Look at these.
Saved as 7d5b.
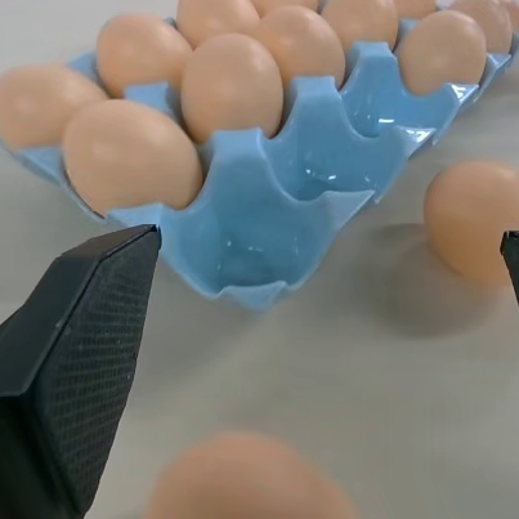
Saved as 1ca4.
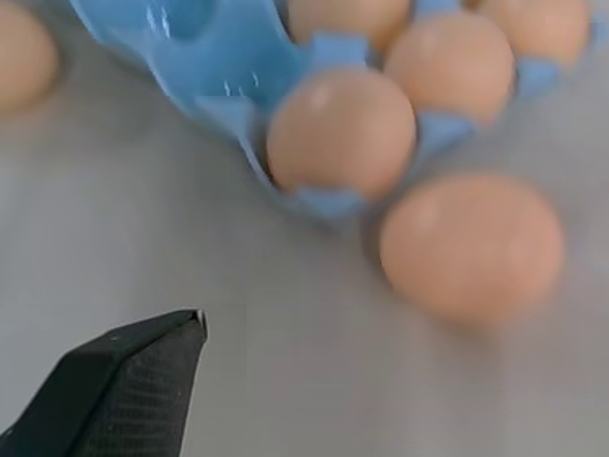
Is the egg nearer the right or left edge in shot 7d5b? left
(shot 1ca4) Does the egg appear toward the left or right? right
